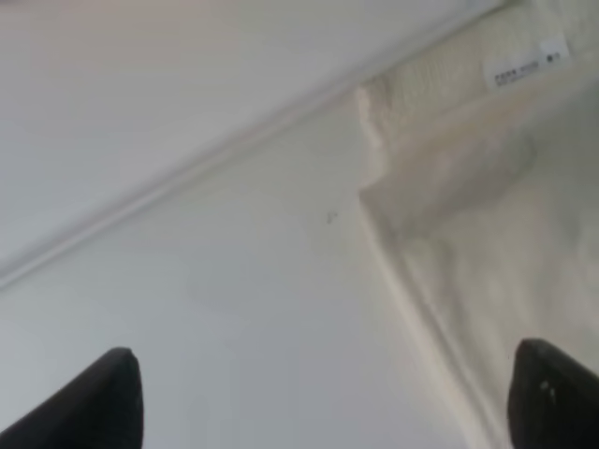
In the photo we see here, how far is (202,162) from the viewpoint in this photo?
188mm

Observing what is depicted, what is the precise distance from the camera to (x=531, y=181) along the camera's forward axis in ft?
0.649

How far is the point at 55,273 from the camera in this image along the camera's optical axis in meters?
0.192

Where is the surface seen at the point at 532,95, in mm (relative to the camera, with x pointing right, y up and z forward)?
(78, 42, 192)

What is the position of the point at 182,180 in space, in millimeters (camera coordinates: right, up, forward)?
(-38, 14, 189)

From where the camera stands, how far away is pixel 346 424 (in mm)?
202

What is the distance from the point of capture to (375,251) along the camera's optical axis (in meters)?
0.196

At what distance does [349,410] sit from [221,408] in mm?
45

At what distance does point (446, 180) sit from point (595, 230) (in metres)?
0.055

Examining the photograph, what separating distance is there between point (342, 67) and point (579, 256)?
106 millimetres

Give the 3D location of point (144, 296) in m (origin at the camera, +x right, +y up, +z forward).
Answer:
(-0.052, -0.026, 0.194)

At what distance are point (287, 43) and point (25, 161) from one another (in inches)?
3.62

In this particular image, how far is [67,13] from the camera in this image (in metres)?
0.179

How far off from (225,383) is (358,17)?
0.130m

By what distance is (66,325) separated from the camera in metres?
0.194

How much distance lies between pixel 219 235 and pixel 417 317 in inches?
2.95

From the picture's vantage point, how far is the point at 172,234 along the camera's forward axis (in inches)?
7.55

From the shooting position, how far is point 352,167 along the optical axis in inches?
7.50
